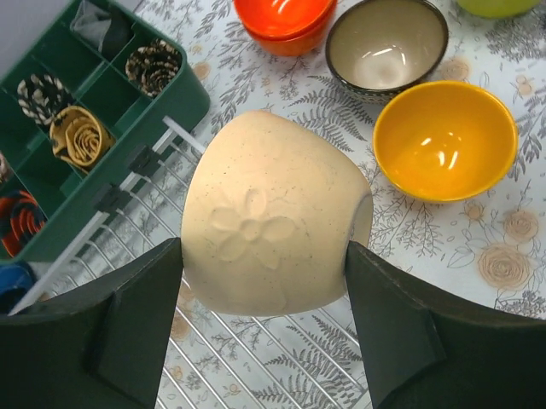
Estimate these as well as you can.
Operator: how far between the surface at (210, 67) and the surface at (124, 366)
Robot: ~42.8 centimeters
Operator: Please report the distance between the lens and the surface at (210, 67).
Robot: ~44.7 centimeters
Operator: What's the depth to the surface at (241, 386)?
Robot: ~32.9 centimeters
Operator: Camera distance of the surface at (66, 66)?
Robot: ~46.7 centimeters
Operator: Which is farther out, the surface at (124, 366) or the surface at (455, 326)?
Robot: The surface at (124, 366)
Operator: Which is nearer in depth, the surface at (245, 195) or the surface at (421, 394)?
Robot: The surface at (421, 394)
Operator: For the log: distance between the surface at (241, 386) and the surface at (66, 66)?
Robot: ~47.8 centimeters
